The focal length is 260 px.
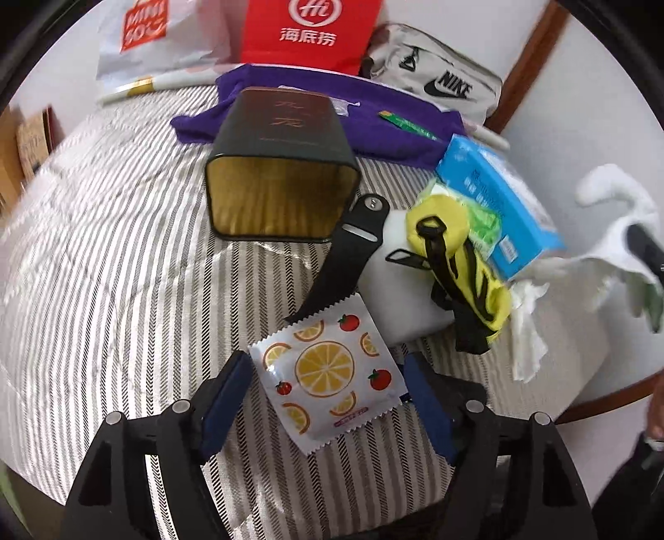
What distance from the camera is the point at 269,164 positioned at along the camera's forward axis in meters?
0.108

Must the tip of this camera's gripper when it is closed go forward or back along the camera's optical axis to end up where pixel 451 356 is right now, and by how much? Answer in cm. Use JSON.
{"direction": "forward", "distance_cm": 2.0}

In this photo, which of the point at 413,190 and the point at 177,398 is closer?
the point at 177,398

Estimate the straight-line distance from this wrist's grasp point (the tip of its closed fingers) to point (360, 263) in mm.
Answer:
51

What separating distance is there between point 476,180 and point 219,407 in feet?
0.890

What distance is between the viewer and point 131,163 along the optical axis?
0.166 metres

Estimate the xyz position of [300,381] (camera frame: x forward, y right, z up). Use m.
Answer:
(0.117, -0.013, -0.045)

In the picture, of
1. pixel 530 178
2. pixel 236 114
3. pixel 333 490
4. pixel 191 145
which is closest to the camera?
pixel 333 490

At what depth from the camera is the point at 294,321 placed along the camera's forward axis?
132mm

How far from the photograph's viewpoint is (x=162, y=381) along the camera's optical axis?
10.3 centimetres

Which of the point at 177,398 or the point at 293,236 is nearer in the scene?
the point at 177,398

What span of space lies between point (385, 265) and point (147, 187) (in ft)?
0.629

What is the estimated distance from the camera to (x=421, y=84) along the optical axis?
1.181ft

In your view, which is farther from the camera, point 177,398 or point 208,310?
point 208,310

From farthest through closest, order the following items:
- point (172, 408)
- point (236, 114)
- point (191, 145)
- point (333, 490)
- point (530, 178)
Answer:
point (530, 178)
point (191, 145)
point (236, 114)
point (333, 490)
point (172, 408)

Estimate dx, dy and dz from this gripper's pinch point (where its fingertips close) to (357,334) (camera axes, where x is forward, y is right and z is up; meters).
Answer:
(-0.003, 0.015, 0.011)

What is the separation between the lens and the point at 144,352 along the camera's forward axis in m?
0.107

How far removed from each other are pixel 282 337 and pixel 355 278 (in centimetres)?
4.9

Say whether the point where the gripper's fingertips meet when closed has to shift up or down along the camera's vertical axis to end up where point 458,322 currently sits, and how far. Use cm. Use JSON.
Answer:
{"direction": "up", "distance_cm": 1.9}

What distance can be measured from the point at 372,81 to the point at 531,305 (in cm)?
41.9

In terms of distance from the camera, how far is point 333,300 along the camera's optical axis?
0.134 metres

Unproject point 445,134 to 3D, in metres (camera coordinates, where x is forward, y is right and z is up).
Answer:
(0.328, 0.191, 0.250)

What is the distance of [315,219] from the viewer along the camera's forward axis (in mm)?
147

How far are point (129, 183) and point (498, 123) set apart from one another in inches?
35.82

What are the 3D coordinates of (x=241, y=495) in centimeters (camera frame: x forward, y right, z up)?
(8.6, -4.1, -9.9)

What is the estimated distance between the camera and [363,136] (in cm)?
21.4

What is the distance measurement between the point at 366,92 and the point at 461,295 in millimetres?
384
